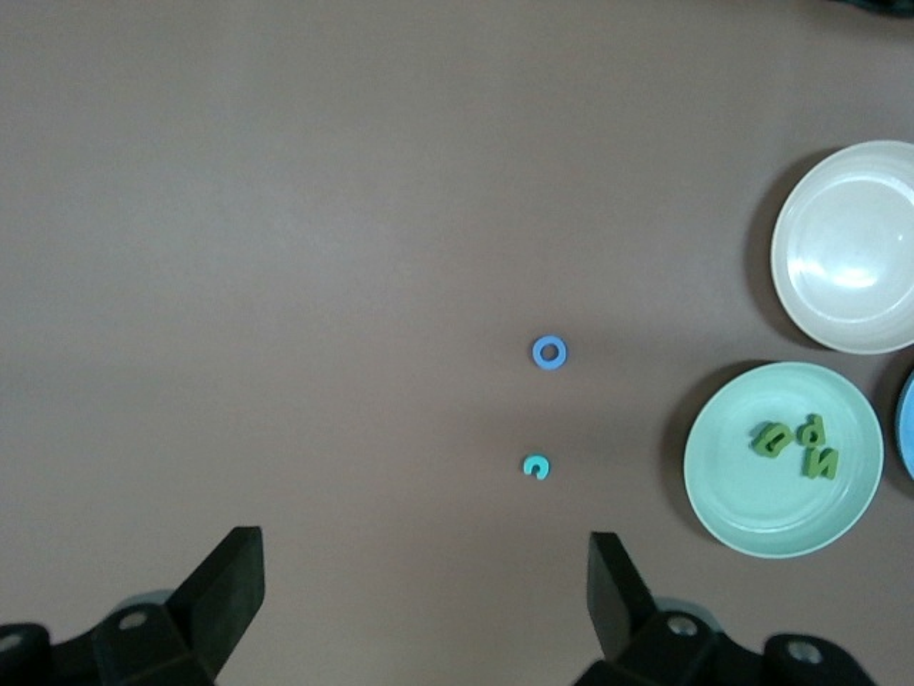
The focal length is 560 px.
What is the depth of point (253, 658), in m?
0.58
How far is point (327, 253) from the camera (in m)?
0.53
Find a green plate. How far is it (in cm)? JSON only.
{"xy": [757, 500], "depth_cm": 56.2}
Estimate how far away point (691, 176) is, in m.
0.53
